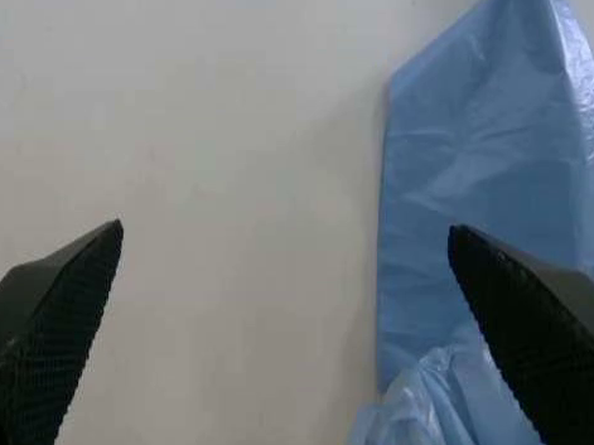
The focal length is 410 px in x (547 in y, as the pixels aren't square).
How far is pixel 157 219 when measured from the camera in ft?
1.71

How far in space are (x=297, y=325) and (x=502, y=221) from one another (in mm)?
276

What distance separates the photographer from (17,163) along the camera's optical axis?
48.9cm

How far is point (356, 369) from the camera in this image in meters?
0.59

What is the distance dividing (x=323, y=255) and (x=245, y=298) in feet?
0.38

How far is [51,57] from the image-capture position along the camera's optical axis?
0.47 meters

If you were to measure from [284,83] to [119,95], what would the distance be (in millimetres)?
205

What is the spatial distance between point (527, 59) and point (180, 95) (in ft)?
1.34

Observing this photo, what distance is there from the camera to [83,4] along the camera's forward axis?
0.47 meters

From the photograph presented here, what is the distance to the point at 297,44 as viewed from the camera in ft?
1.65

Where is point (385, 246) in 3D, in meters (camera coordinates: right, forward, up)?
(0.114, 0.553, -0.024)

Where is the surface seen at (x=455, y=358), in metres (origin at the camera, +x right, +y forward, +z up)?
(0.172, 0.465, -0.112)

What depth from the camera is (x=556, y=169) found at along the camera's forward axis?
20.08 inches

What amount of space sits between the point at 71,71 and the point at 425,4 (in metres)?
0.43

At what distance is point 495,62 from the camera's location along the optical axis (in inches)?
20.21

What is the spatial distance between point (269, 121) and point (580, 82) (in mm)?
355

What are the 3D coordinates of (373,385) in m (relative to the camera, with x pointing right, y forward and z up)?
(0.108, 0.598, -0.175)

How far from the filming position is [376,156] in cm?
53.9
